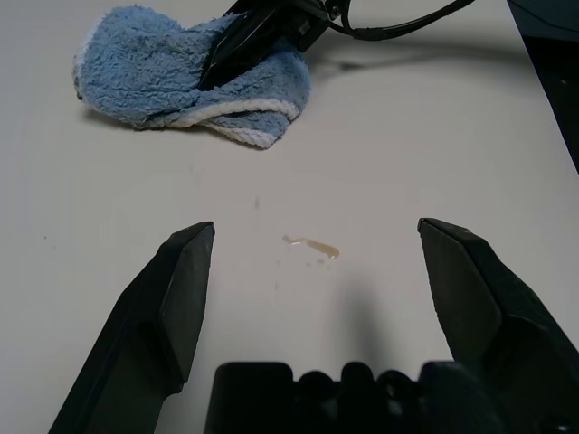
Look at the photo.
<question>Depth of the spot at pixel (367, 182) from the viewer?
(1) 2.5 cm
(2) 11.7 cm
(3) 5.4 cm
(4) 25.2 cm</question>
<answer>4</answer>
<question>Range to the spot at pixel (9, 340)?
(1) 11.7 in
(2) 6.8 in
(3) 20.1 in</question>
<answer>2</answer>
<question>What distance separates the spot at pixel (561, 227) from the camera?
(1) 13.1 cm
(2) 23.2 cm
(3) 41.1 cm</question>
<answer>2</answer>
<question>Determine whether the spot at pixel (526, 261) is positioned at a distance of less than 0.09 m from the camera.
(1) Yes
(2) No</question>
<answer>2</answer>
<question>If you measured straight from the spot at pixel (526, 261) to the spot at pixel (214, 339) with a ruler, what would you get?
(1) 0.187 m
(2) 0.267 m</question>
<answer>1</answer>
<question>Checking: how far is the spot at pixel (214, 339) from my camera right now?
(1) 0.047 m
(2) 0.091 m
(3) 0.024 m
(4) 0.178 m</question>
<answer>4</answer>
